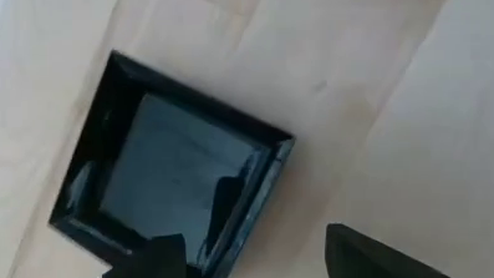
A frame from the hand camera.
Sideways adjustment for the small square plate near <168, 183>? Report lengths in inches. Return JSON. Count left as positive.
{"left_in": 1.0}
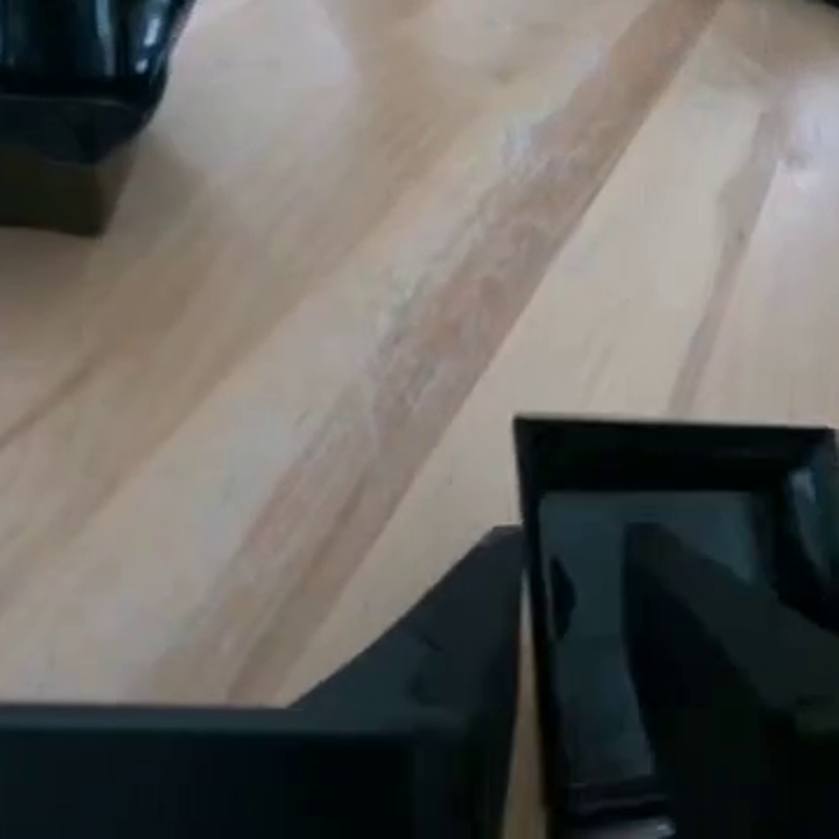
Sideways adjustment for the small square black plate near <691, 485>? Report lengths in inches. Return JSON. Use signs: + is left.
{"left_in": -0.9}
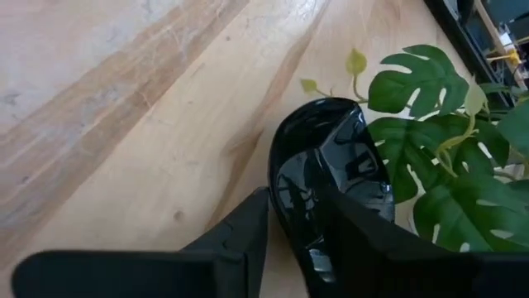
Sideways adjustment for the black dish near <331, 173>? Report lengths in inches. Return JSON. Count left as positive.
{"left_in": -0.7}
